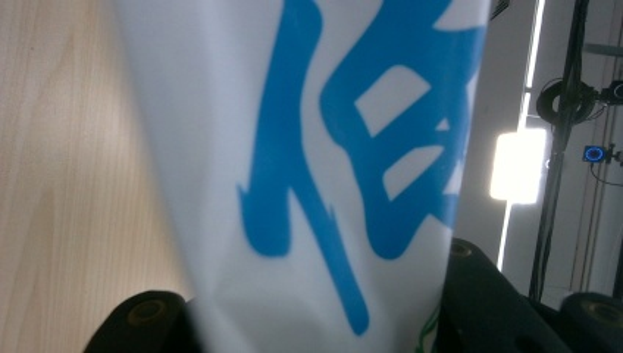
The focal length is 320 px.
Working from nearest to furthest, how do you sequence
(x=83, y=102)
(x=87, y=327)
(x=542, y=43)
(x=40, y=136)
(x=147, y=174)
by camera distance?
(x=40, y=136) → (x=83, y=102) → (x=87, y=327) → (x=147, y=174) → (x=542, y=43)

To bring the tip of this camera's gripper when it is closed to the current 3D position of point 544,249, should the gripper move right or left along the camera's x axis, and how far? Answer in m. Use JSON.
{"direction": "right", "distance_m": 1.341}

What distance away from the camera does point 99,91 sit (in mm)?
205

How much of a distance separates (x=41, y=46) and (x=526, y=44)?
2117mm

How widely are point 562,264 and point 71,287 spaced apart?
91.76 inches

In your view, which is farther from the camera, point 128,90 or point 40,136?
point 128,90

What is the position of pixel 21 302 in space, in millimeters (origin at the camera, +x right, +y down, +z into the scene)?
(-152, 66, 167)

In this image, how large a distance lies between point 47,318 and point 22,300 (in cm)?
2.6

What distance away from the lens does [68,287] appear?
0.657ft

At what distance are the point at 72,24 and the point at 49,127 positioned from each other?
0.059 metres

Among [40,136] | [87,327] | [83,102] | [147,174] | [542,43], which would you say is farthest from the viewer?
[542,43]

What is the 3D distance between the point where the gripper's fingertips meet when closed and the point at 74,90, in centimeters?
17.1

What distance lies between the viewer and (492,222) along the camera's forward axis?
1.883 meters

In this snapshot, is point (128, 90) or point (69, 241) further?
point (128, 90)

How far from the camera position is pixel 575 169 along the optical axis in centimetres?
176.9

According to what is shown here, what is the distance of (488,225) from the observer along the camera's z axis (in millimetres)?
1889

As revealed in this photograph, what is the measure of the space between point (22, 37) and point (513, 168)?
6.926ft

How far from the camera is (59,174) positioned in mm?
181

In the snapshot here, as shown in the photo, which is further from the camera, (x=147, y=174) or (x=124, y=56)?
(x=147, y=174)

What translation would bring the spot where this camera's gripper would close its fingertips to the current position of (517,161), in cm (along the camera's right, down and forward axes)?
(117.0, -9.4, 169.6)

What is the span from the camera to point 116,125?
0.751ft

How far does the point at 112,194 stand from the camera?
234 millimetres

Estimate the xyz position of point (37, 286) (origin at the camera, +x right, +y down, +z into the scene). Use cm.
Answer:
(-15.1, 6.1, 17.5)

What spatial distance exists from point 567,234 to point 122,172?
89.94 inches

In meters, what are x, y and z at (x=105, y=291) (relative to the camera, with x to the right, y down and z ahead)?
(-0.157, 0.088, 0.241)

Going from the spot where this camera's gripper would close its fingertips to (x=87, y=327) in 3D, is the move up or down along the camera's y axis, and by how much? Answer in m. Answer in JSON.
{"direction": "down", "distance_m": 0.101}

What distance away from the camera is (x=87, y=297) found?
0.723 feet
